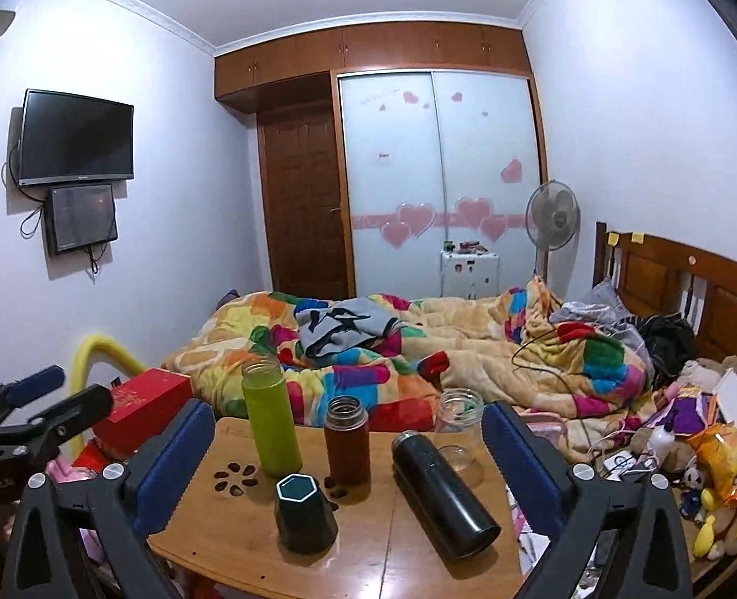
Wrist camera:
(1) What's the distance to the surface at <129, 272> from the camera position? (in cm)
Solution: 137.0
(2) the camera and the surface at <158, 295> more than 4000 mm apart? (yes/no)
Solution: No
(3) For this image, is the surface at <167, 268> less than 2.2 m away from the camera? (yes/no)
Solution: Yes
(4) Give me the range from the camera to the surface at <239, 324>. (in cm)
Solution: 118.8
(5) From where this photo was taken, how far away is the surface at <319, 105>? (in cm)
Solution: 267.6
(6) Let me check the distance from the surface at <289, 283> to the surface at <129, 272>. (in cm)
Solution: 190.6
